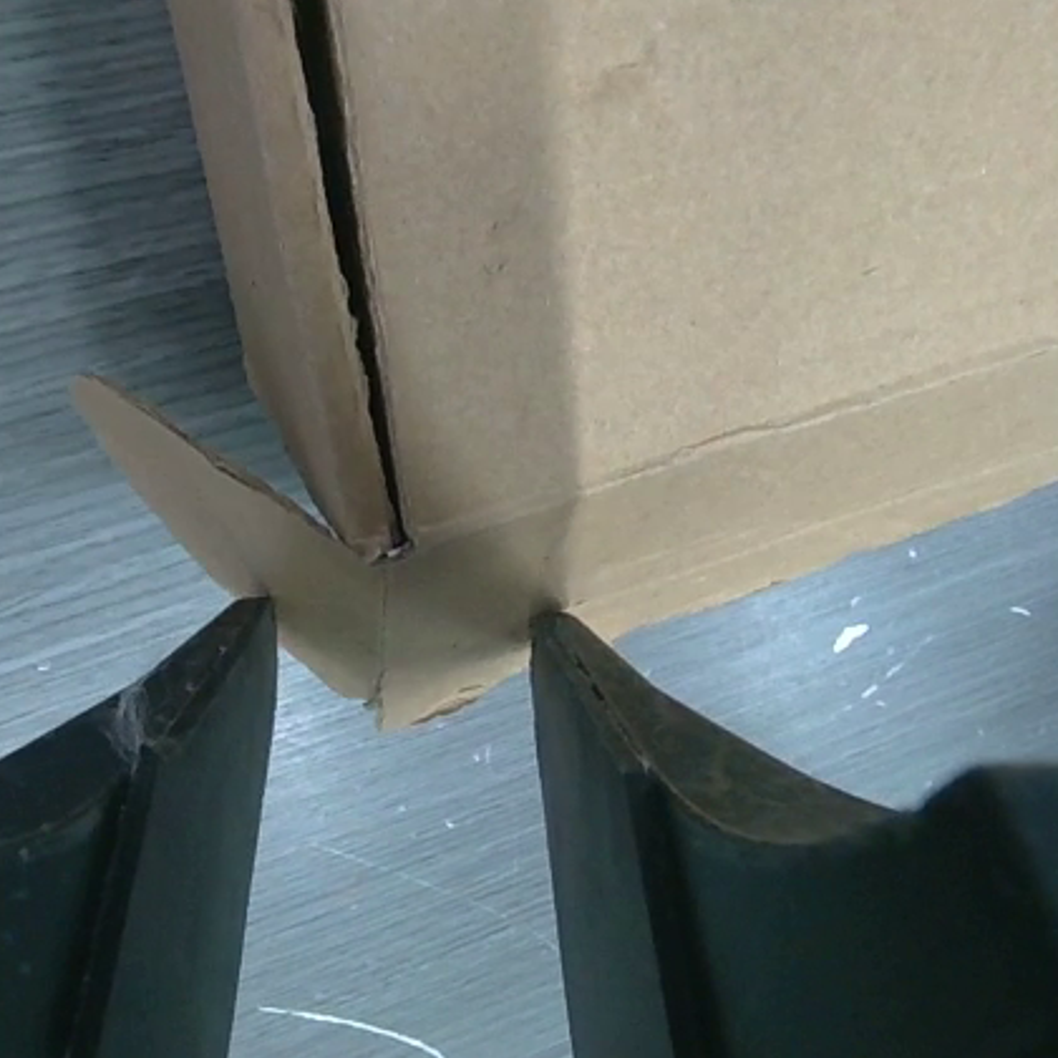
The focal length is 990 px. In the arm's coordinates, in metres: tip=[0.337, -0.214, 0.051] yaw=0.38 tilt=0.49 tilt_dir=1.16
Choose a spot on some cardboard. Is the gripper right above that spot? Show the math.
Cardboard: pixel (701, 245)
Going straight down, the gripper lands at: (394, 613)
Offset right in the image ≈ 0.022 m
Offset up in the image ≈ 0.063 m
Image right, in the arm's axes = (cos(yaw), sin(yaw)) = (cos(0.38), sin(0.38)) = (0.929, 0.371)
Image up, in the arm's axes = (-sin(yaw), cos(yaw)) = (-0.371, 0.929)
Move = offset right × image right + offset up × image up = 0.022 × (0.929, 0.371) + 0.063 × (-0.371, 0.929) = (-0.003, 0.067) m
Goal = tip + move = (0.337, -0.214) + (-0.003, 0.067) = (0.334, -0.147) m
Length of the move = √((-0.003)² + 0.067²) = 0.067 m
Lined up (within 0.02 m)? 0.067 ≥ 0.02, so no
